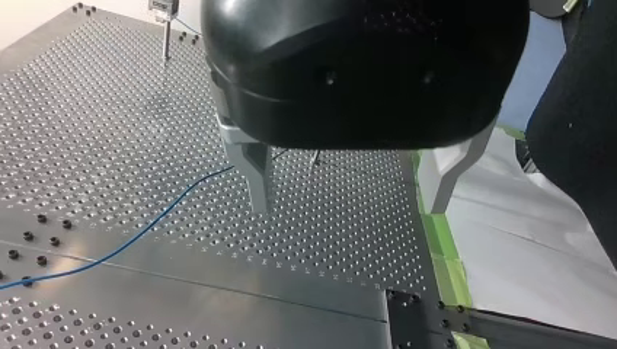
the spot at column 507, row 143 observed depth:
1.13 m
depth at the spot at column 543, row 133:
1.06 m
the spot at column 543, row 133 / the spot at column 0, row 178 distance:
1.08 m
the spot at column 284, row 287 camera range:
0.56 m
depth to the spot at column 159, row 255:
0.55 m
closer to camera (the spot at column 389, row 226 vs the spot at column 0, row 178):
the spot at column 0, row 178
